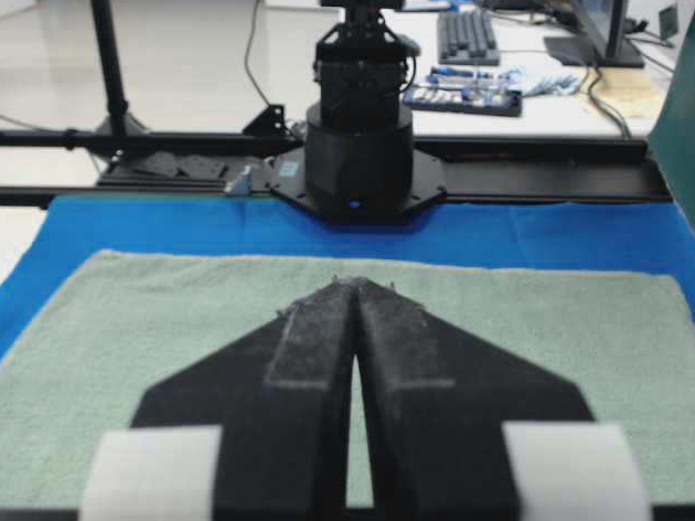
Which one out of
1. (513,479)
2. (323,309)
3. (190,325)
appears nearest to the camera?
(513,479)

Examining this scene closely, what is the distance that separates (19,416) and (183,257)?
0.196m

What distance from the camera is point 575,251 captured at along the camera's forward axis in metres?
0.630

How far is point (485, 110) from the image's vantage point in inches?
35.64

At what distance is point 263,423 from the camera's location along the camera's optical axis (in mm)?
81

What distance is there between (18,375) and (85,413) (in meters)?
0.068

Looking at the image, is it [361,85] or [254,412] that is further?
[361,85]

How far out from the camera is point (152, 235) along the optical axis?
645mm

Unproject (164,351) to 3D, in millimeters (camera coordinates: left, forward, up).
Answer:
(132, 517, -66)

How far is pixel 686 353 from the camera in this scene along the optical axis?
51.2cm

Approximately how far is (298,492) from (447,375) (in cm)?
2.7

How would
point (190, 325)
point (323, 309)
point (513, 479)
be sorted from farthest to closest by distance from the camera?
point (190, 325) → point (323, 309) → point (513, 479)

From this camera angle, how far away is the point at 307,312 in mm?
122

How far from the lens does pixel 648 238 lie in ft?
2.141

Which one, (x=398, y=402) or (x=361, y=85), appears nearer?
(x=398, y=402)

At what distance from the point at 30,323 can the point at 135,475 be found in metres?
0.518

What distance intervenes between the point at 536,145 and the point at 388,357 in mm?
729

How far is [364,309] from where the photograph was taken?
5.05 inches

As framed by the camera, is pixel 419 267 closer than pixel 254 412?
No

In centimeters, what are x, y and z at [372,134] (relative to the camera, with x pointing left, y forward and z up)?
(-2.2, 63.4, 11.1)

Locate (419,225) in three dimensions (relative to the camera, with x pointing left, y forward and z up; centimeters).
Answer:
(-6.7, 66.5, 3.2)

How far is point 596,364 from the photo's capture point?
50.1 centimetres

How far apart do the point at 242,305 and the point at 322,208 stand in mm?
145
